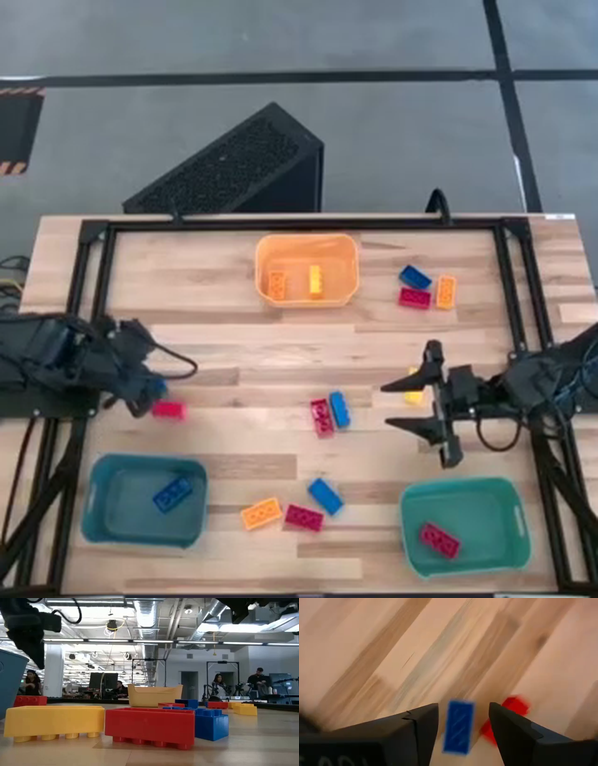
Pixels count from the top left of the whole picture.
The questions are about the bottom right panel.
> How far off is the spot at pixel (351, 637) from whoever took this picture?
It's 22.9 cm away.
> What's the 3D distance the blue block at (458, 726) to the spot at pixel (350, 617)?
Straight line: 23.3 cm.
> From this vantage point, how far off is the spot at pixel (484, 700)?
The camera is 21.7 cm from the spot at pixel (484, 700).
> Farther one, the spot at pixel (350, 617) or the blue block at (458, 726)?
My answer is the spot at pixel (350, 617).
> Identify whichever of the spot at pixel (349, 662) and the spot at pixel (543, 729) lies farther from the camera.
It would be the spot at pixel (349, 662).
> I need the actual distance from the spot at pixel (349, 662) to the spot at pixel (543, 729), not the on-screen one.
Looks like 25.4 cm.
